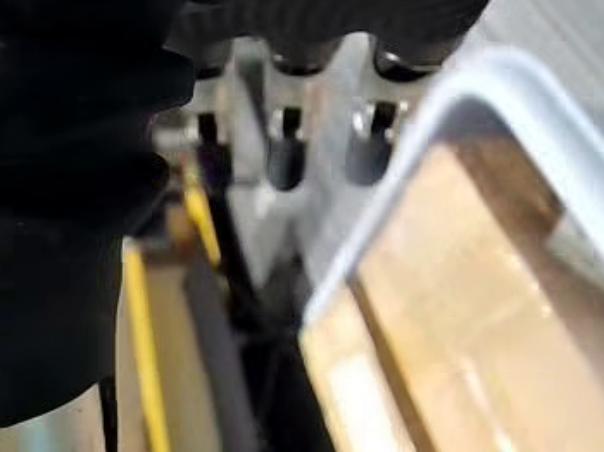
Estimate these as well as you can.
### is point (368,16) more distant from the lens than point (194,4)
Yes.

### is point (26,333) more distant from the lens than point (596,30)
No.

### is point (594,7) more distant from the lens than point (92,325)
Yes.

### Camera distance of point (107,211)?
0.067 metres.

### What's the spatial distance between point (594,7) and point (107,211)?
1.062 metres.

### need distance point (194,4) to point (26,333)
0.051 metres.

